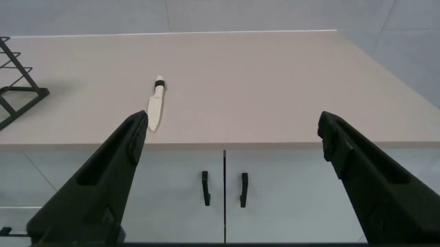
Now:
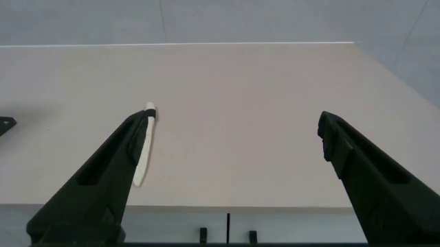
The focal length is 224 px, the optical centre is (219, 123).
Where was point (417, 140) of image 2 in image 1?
[377, 98]
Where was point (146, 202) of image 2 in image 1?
[161, 141]
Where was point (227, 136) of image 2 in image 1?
[224, 98]
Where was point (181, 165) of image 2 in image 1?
[187, 118]
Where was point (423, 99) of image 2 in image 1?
[387, 70]
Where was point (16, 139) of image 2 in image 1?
[52, 104]
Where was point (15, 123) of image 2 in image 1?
[48, 92]
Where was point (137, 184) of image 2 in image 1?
[153, 130]
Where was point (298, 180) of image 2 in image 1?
[279, 125]
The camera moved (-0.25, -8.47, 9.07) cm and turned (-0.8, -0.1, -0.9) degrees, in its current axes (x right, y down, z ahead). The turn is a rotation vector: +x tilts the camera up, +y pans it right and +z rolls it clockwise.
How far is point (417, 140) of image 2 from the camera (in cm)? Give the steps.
Same point in image 1: (377, 98)
Lens distortion: small
Without the rotation = (377, 98) rotated by (0.8, 0.1, 0.9) degrees = (378, 97)
Disparity in y = 97 - 140 = -43 px
Pixels from centre = 97 - 123 = -26 px
Depth = (focal length * move down - pixels from centre * move ahead) / disparity = (224 * (-8.47) - (-26) * 9.07) / (-43) = (-1897.28 - (-235.82)) / (-43) = -1661.46 / (-43) = 38.6 cm
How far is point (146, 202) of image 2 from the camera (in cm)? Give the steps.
Same point in image 1: (161, 141)
Lens distortion: small
Without the rotation = (161, 141) rotated by (0.8, 0.1, 0.9) degrees = (161, 137)
Disparity in y = 137 - 202 = -65 px
Pixels from centre = 137 - 123 = 14 px
Depth = (focal length * move down - pixels from centre * move ahead) / disparity = (224 * (-8.47) - 14 * 9.07) / (-65) = (-1897.28 - 126.98) / (-65) = -2024.26 / (-65) = 31.1 cm
